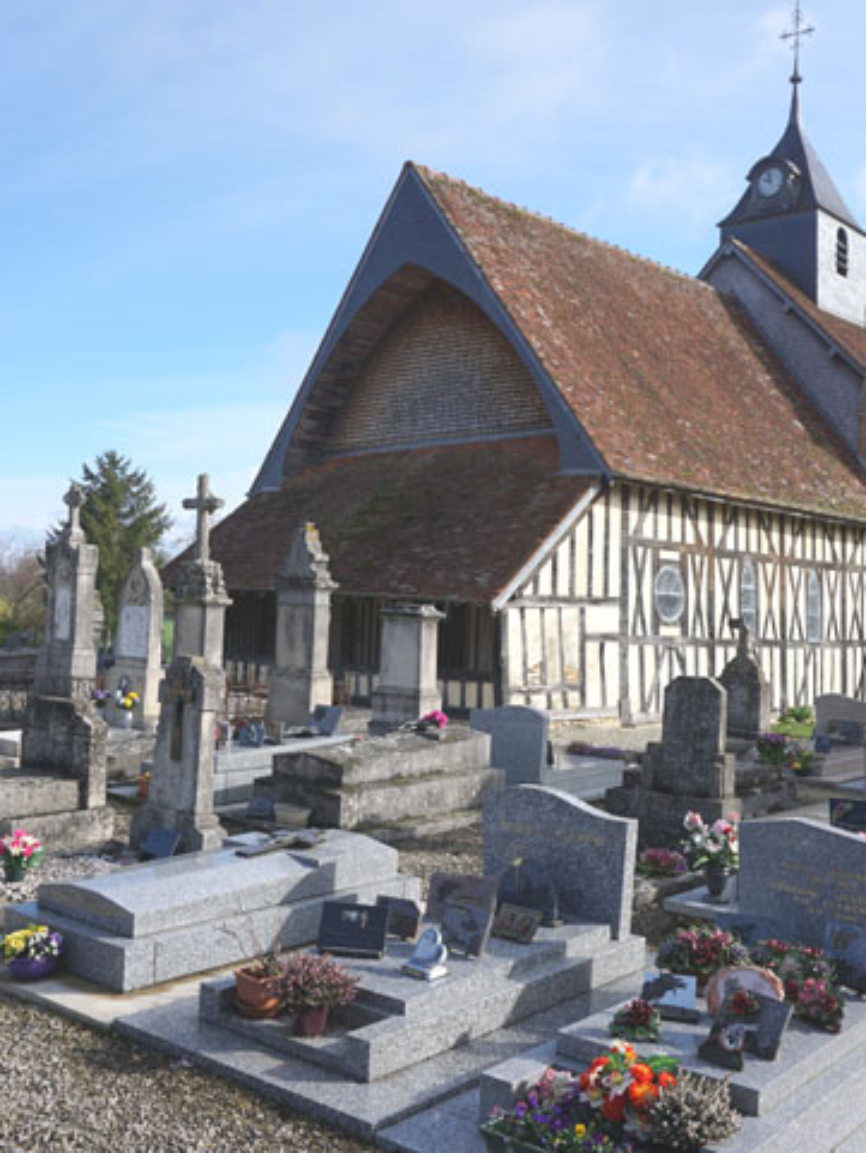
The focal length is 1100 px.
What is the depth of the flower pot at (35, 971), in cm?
657.0
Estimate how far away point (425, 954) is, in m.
6.297
